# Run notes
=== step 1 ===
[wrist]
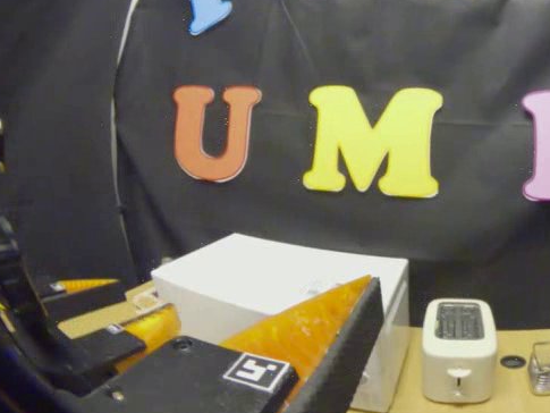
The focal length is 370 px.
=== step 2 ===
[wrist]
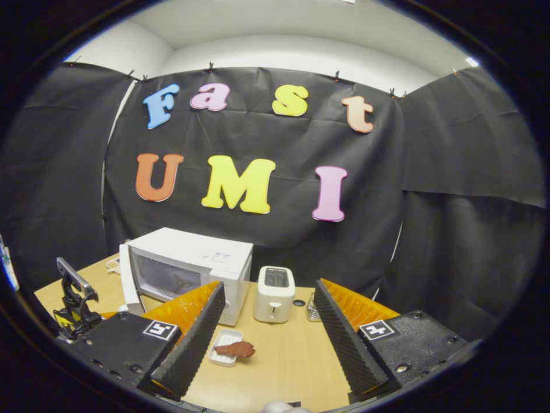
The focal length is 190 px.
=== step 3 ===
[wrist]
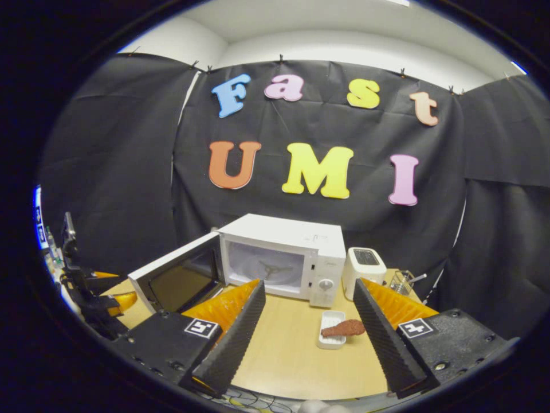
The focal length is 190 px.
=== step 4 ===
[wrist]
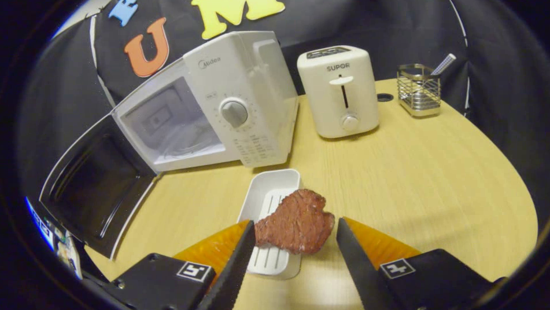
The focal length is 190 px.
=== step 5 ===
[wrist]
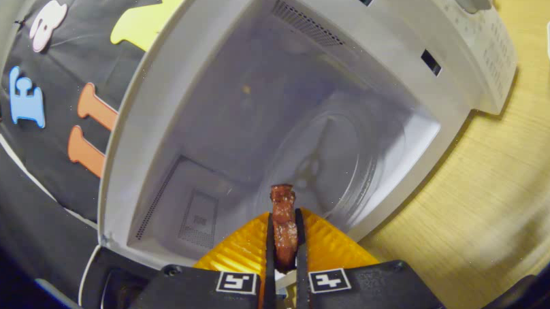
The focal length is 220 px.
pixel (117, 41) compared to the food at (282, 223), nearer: the food at (282, 223)
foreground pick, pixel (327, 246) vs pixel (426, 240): pixel (327, 246)
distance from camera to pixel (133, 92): 8 cm
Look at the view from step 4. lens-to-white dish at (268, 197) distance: 26 cm
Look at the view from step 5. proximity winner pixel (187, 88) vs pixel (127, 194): pixel (187, 88)
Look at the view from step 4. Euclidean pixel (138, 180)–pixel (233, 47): 44 cm
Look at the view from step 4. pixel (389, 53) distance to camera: 48 cm
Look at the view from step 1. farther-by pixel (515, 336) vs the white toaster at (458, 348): 19 cm
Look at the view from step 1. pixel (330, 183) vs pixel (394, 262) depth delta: 26 cm
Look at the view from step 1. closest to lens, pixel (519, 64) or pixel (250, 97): pixel (519, 64)
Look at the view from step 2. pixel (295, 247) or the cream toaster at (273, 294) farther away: pixel (295, 247)
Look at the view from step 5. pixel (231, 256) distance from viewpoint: 10 cm
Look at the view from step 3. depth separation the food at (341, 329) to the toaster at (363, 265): 18 cm
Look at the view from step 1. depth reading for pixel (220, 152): 108 cm
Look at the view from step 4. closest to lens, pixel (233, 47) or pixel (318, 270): pixel (318, 270)
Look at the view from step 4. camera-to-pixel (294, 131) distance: 42 cm
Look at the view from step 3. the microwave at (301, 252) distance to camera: 51 cm
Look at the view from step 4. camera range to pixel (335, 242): 18 cm
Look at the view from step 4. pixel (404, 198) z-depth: 19 cm
